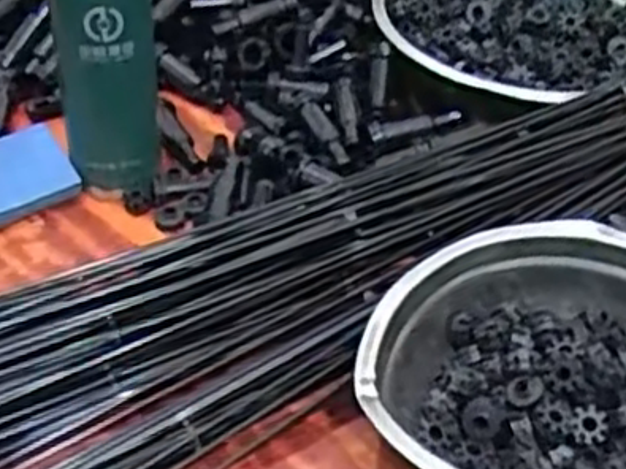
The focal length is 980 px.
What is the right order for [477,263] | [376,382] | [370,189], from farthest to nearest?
1. [370,189]
2. [477,263]
3. [376,382]

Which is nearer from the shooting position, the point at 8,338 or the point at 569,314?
the point at 8,338

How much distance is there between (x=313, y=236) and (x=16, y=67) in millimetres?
320

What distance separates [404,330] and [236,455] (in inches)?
4.17

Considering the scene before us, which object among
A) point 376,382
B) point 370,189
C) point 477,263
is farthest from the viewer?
point 370,189

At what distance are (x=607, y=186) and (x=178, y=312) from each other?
279 mm

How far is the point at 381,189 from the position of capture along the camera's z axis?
1.917 ft

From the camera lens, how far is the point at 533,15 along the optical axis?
0.739 metres

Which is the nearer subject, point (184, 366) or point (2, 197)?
point (184, 366)

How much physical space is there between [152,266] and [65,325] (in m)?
0.056

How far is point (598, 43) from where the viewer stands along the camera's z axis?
0.712 meters

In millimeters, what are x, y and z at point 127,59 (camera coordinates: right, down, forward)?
(-109, -103, 573)

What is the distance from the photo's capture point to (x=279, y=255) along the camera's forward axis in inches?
21.51

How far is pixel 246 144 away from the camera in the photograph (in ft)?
2.177

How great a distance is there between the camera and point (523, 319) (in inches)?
21.04

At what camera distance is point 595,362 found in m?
0.507

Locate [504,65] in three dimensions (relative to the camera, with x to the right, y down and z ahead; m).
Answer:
(0.133, -0.117, 0.676)

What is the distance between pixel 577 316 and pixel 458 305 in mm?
67

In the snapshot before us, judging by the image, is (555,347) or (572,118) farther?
(572,118)

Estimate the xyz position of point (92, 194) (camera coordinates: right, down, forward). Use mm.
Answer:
(-143, -26, 641)

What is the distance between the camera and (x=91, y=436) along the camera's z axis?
0.494 metres

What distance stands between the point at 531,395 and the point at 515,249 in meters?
0.081

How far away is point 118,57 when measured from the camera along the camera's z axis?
0.574 meters
